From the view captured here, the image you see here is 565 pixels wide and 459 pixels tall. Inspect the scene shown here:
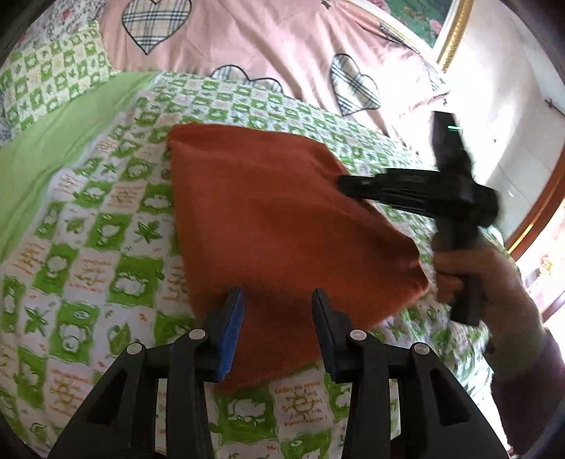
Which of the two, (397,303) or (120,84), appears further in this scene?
(120,84)

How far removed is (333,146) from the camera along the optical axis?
0.46 m

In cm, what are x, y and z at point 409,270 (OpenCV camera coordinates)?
(14.9, 3.7, 21.3)

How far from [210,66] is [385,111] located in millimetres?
558

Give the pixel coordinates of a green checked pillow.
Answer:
(46,81)

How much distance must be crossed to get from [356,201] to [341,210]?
0.04 meters

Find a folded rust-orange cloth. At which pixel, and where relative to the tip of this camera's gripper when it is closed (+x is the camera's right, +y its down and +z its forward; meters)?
[282,226], offset (0.004, -0.045, 0.063)

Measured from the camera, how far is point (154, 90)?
1.136 feet

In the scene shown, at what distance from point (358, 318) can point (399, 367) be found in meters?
0.11

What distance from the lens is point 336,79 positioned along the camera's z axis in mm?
499

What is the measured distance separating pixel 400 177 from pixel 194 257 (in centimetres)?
18.0

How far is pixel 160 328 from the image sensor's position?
126 millimetres

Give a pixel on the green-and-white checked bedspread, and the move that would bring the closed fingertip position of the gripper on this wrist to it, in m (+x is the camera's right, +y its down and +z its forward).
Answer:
[105, 230], offset (-0.158, -0.042, 0.024)

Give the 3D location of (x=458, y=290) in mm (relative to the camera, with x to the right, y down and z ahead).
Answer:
(162, 47, 142)

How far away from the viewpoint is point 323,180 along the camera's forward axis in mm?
260

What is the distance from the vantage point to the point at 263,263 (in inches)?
6.42

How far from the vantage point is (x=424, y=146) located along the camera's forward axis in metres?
0.70

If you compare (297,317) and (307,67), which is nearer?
(297,317)

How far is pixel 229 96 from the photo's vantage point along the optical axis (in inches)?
16.54

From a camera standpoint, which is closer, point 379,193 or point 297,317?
point 297,317
